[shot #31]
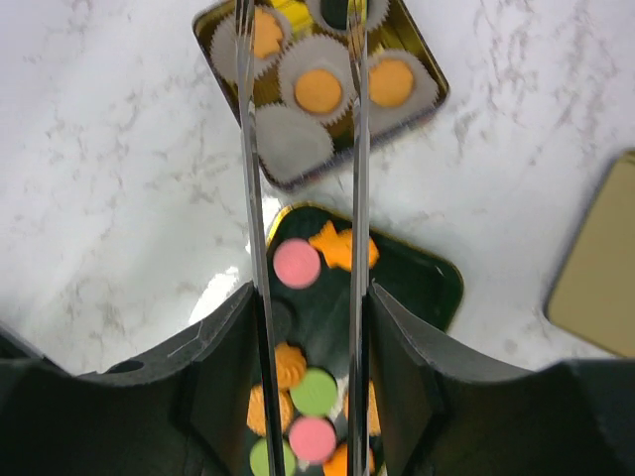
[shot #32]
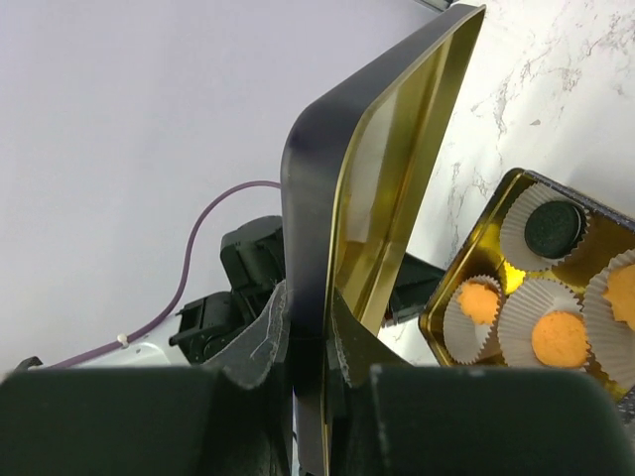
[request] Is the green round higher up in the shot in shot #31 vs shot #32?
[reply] no
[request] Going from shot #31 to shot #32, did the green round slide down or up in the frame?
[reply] up
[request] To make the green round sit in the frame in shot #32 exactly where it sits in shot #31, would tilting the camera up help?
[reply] yes
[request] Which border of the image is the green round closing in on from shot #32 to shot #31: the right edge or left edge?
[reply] left edge
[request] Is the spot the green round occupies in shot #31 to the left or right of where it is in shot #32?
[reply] left
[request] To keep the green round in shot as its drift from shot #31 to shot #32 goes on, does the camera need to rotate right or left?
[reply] right
